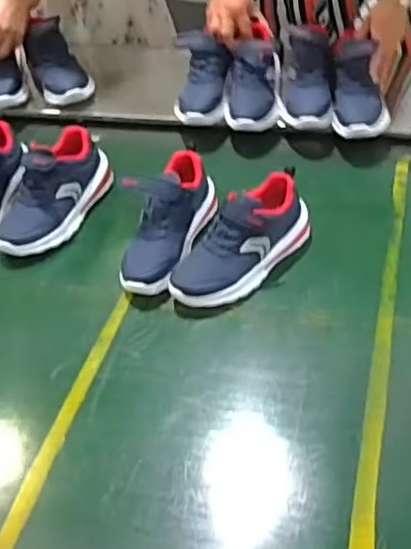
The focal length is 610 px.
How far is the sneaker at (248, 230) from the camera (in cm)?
82.8
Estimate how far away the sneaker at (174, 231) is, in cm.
85.8
